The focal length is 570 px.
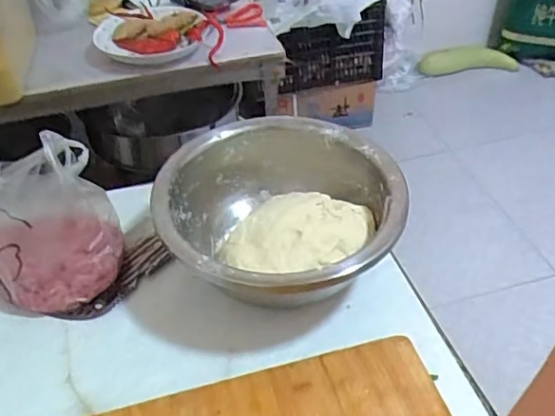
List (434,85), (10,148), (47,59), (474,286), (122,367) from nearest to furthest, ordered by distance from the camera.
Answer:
(122,367)
(47,59)
(10,148)
(474,286)
(434,85)

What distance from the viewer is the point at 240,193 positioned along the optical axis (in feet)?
2.477

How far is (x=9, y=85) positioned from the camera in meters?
0.931

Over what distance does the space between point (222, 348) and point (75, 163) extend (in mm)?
253

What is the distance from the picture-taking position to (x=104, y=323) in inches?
24.77

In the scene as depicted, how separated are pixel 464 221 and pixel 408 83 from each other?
2.778 ft

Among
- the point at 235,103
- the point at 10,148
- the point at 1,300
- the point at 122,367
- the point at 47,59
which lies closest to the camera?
the point at 122,367

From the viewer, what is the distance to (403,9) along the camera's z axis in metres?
2.097

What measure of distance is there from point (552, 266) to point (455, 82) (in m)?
1.094

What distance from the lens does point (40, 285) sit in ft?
2.067

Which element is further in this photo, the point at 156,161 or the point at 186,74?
the point at 156,161

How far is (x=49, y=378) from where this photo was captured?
583mm

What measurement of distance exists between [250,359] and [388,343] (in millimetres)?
145

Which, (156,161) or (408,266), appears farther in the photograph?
(408,266)

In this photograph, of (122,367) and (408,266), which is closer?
(122,367)

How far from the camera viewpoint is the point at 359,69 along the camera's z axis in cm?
216.2

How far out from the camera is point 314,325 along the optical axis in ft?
2.077

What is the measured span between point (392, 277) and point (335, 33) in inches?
56.77

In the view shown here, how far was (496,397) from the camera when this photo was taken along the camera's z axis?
1374 millimetres

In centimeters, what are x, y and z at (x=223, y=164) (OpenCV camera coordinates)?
(-7.0, -5.6, 74.1)

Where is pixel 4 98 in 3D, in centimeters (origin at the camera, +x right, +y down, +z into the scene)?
(-45.5, -18.3, 94.7)

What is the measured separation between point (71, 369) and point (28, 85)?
545 millimetres

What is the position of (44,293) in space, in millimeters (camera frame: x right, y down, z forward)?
(-258, 95, 629)
